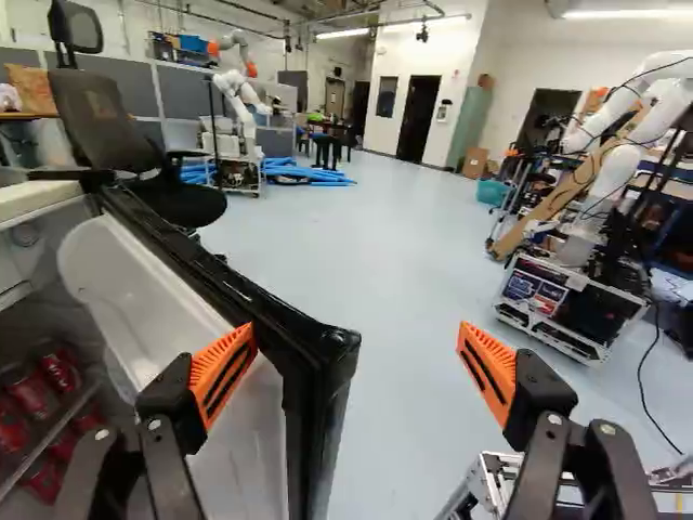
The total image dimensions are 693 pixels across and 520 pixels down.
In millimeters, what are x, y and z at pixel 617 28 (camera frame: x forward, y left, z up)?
(4629, -5022, 4698)

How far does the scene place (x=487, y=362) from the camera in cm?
13.9

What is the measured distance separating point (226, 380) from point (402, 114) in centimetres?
852.1

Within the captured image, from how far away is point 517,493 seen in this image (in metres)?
0.083

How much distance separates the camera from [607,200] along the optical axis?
116.6 cm

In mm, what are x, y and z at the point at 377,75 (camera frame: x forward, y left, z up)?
(7421, -570, 5695)

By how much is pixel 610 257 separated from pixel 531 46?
7.052 meters

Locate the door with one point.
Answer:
[243, 429]

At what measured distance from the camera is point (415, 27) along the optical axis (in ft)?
20.849

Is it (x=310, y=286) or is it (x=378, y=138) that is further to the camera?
(x=378, y=138)

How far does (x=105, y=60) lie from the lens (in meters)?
2.396

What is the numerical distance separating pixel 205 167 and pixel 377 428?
10.268ft

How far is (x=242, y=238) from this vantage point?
2032 mm

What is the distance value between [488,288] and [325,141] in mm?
3504

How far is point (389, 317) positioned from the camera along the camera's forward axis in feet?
4.715

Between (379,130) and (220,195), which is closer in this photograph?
(220,195)

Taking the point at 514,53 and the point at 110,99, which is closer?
the point at 110,99

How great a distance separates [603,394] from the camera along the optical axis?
1180 mm
